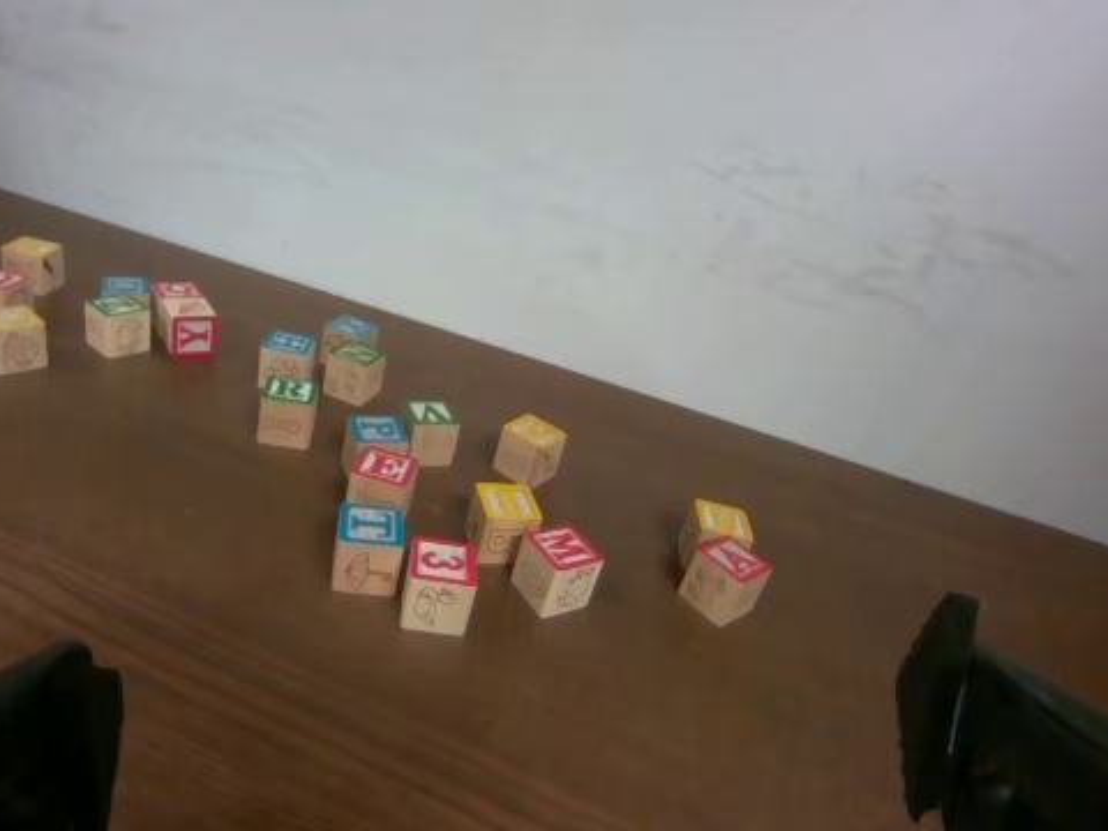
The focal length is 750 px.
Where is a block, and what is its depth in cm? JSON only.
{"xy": [442, 585], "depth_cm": 32.8}
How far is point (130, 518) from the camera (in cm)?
36.4
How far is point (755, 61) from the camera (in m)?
0.51
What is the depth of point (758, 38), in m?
0.50
